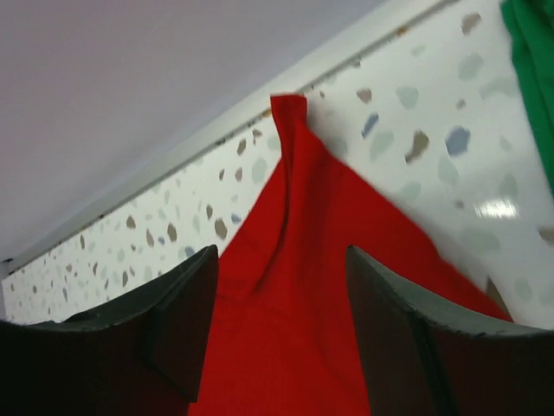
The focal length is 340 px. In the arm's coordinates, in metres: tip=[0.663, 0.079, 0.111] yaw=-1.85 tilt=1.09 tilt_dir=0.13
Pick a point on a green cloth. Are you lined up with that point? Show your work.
Green cloth: at (532, 69)
Going straight down, the gripper lands at: (367, 249)
Error right in the image: about 0.093 m
Error up in the image: about 0.087 m
Image right, in the arm's axes = (cos(yaw), sin(yaw)) = (cos(-1.85), sin(-1.85)) = (-0.276, -0.961)
Image up, in the arm's axes = (-sin(yaw), cos(yaw)) = (0.961, -0.276)
Move = error right * image right + error up * image up = 0.093 * (-0.276, -0.961) + 0.087 * (0.961, -0.276) = (0.058, -0.113) m
Goal = tip + move = (0.663, 0.079) + (0.058, -0.113) = (0.721, -0.034) m
Distance to move = sqrt(0.058^2 + (-0.113)^2) = 0.127 m
Lined up (within 0.02 m)? 0.127 >= 0.02, so no
